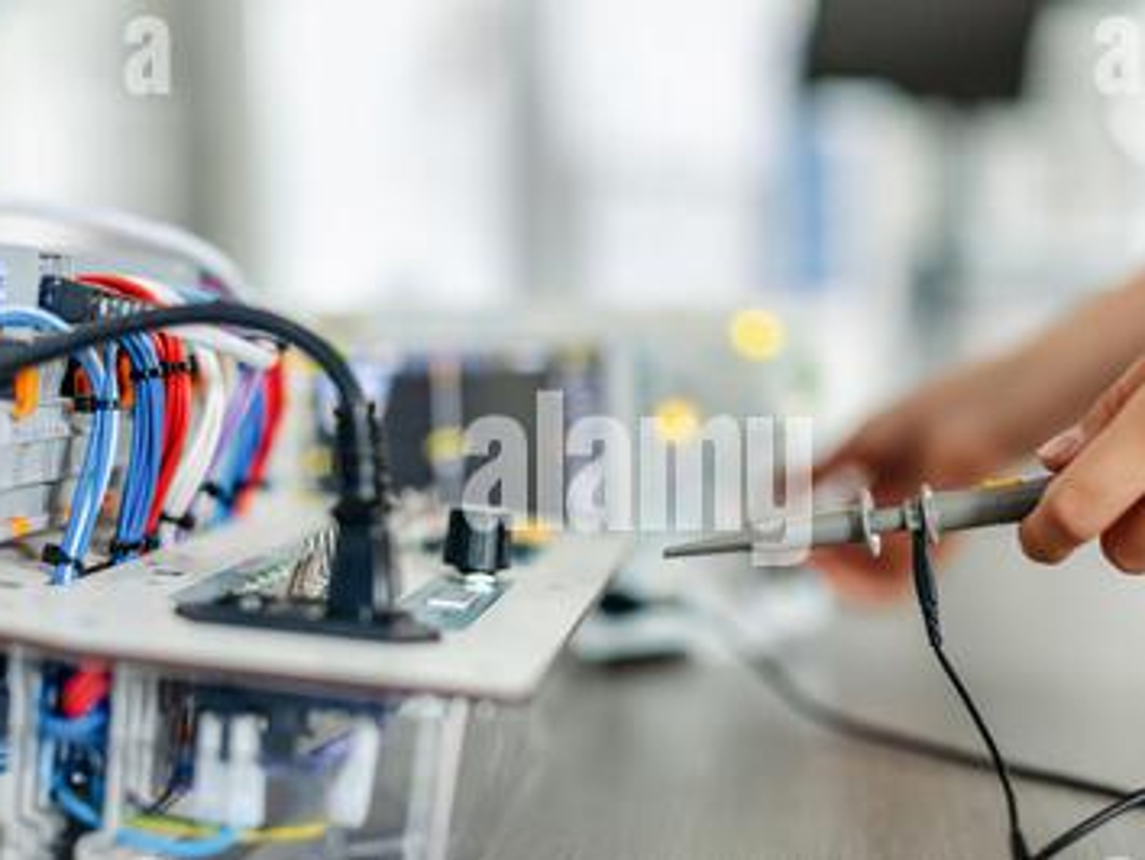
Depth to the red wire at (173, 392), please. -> ~65 cm
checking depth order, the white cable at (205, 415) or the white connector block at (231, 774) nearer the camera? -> the white connector block
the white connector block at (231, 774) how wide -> ~2 cm
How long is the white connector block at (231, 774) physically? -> ~3 cm
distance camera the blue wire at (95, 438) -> ~63 cm
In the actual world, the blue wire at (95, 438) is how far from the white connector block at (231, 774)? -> ~13 cm
